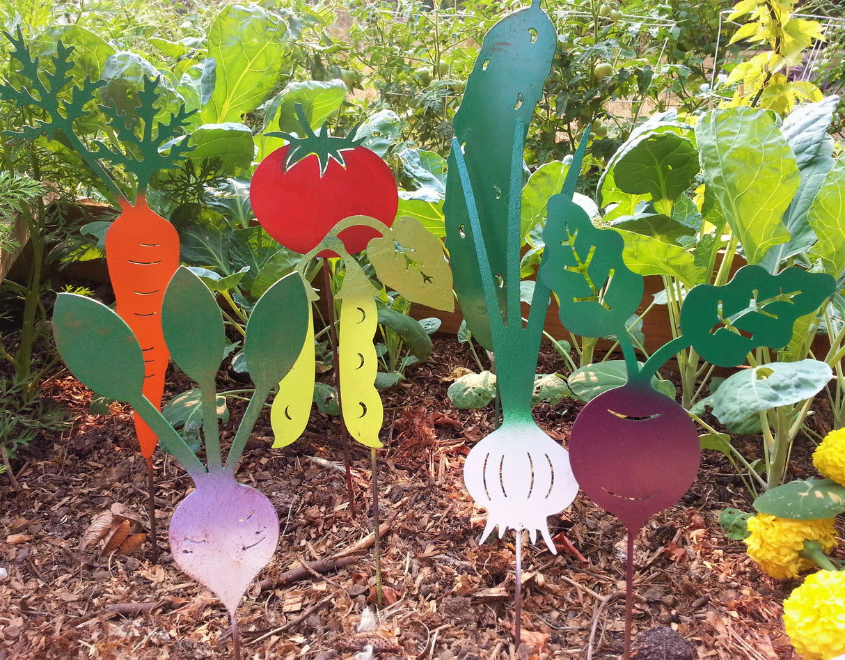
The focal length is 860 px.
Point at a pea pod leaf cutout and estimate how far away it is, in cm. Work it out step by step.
Position in the image: (359, 356)
Opposite edges: (352, 260), (364, 445)
Size in the image = √((364 − 352)² + (445 − 260)²) = 185 px
Physical size ≈ 14.8 cm
Depth = focal length × physical size / size in the image = 860 × 14.8 / 185 = 68.8 cm
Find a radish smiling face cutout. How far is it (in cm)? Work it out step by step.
Position in the image: (224, 536)
Opposite edges: (222, 471), (232, 615)
Size in the image = √((232 − 222)² + (615 − 471)²) = 144 px
Physical size ≈ 10.5 cm
Depth = focal length × physical size / size in the image = 860 × 10.5 / 144 = 62.7 cm
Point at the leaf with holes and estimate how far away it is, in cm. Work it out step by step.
Position in the image: (749, 311)
Opposite edges: (685, 336), (834, 280)
Size in the image = √((834 − 685)² + (336 − 280)²) = 159 px
Physical size ≈ 10.6 cm
Depth = focal length × physical size / size in the image = 860 × 10.6 / 159 = 57.3 cm
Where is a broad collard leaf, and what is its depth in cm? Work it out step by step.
Position in the image: (811, 173)
Opposite edges: (774, 272), (820, 101)
Size in the image = √((820 − 774)² + (272 − 101)²) = 177 px
Physical size ≈ 16.9 cm
Depth = focal length × physical size / size in the image = 860 × 16.9 / 177 = 82.1 cm
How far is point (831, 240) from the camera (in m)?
0.765
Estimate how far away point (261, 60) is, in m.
1.000
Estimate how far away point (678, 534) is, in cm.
82.7
